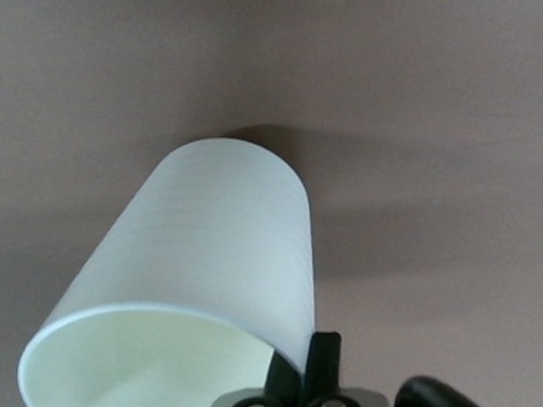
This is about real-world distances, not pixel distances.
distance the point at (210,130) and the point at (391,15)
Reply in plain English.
The distance of the point at (210,130) from the point at (391,15) is about 3 inches.

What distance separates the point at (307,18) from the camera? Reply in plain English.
The point at (307,18) has a depth from the camera of 7 inches.

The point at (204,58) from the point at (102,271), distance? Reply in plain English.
In the real scene, the point at (204,58) and the point at (102,271) are separated by 3 inches, point to point.

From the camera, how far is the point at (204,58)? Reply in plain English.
The point at (204,58) appears at a camera distance of 7 inches.

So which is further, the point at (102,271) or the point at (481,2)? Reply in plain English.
In terms of distance to the camera, between the point at (102,271) and the point at (481,2) the larger belongs to the point at (481,2).

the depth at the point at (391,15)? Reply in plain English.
The distance from the camera to the point at (391,15) is 7 inches.

